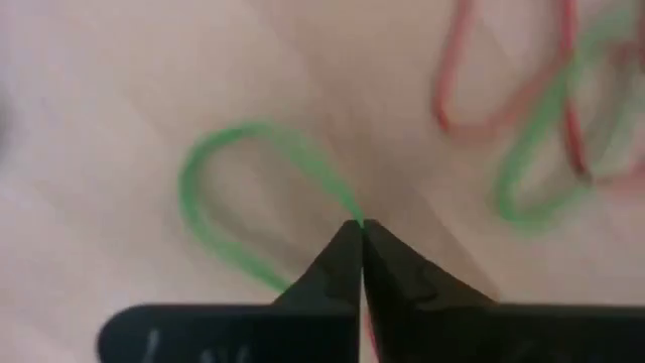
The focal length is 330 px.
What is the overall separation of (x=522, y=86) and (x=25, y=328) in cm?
20.2

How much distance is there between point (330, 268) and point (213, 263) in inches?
2.67

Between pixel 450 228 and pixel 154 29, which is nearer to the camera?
pixel 154 29

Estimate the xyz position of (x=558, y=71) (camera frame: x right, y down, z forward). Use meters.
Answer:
(0.077, -0.035, 0.105)

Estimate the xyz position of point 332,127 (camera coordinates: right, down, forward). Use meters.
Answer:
(0.003, -0.017, 0.108)

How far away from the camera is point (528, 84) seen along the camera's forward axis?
0.106 metres

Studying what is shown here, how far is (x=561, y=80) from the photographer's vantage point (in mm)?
106

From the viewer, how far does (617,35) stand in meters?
0.103

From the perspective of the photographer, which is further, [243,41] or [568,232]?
[568,232]

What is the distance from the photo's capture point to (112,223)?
11.5 centimetres

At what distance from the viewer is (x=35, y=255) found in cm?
11.8

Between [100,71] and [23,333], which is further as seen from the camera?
[23,333]

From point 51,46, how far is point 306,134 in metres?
0.081

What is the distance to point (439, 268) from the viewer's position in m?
0.070

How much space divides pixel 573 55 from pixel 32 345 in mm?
223

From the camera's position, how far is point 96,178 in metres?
0.110

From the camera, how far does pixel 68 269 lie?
120 millimetres

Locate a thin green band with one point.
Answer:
[217,202]
